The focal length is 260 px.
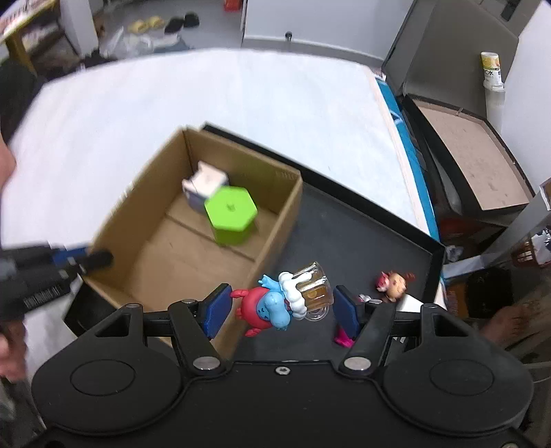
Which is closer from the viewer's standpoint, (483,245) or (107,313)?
(107,313)

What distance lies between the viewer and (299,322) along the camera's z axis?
0.974ft

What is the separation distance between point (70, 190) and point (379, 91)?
0.649 m

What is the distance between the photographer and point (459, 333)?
0.215ft

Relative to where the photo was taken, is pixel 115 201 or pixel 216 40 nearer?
pixel 115 201

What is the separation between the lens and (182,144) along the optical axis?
10.81 inches

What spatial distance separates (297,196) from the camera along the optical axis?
255mm

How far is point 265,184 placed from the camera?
0.287 m

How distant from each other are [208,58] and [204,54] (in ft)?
0.076

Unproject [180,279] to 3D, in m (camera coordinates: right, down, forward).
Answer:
(-0.121, 0.061, 0.286)

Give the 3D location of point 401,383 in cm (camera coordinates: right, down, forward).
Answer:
(2.7, 3.5, 4.6)

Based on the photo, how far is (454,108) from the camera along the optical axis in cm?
57.4

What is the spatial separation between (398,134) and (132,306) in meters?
0.509

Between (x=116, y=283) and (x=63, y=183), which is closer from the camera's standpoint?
(x=116, y=283)

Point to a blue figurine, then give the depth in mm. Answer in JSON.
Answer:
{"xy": [275, 303], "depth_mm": 123}

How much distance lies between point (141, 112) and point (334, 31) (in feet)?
4.405

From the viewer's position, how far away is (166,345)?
0.850 ft

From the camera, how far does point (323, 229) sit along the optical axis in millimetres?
346
